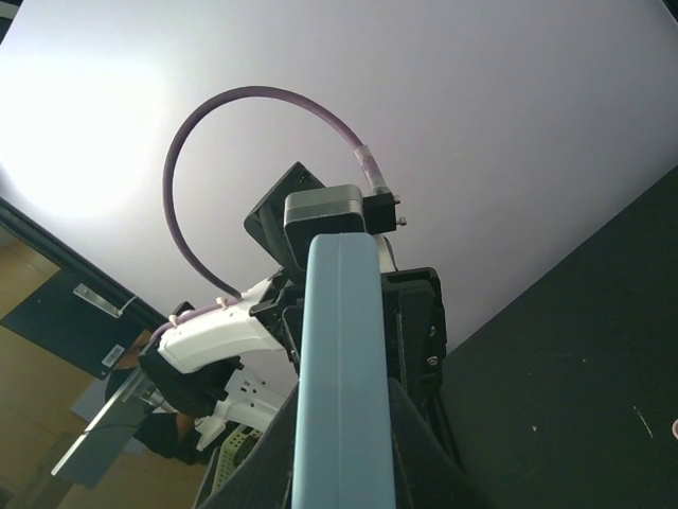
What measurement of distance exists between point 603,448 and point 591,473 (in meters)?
0.03

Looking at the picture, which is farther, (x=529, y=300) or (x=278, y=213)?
(x=529, y=300)

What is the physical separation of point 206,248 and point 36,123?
1.166 ft

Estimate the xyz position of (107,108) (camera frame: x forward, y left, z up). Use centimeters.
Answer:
(69.7, 38.5, 24.9)

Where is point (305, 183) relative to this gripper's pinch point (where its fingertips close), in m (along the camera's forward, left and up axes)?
(0.214, 0.024, 0.087)

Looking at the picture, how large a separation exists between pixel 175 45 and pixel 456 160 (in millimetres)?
505

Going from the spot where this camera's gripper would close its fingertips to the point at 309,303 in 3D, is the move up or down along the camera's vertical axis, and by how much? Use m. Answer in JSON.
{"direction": "up", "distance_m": 0.023}

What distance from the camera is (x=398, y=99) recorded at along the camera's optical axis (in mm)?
692

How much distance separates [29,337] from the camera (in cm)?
82.6

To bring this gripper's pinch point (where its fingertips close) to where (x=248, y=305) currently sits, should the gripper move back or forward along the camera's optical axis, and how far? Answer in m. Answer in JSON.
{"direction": "forward", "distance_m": 0.312}

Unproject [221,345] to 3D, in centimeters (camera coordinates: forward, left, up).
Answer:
(44.5, 12.1, -9.6)

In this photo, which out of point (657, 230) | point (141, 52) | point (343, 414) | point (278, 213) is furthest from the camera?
point (141, 52)

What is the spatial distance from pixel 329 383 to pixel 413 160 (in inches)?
27.48

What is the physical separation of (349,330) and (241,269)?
75.1 cm

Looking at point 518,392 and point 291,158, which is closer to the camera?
point 518,392

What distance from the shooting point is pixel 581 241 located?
0.78 metres

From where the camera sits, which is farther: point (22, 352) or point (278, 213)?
point (22, 352)

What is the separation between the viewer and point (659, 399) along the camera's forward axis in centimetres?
44.9

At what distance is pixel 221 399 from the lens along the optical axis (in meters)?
0.52

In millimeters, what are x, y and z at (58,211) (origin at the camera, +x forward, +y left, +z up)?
(768, 516, 83)

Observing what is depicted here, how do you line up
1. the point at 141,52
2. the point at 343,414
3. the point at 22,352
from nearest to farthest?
1. the point at 343,414
2. the point at 141,52
3. the point at 22,352

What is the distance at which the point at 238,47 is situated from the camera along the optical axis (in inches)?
26.00

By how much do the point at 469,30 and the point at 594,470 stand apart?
2.074 ft

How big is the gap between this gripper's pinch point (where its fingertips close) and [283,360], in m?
0.81

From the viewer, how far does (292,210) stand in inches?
8.69

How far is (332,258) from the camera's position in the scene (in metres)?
0.09

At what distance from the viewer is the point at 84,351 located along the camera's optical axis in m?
0.86
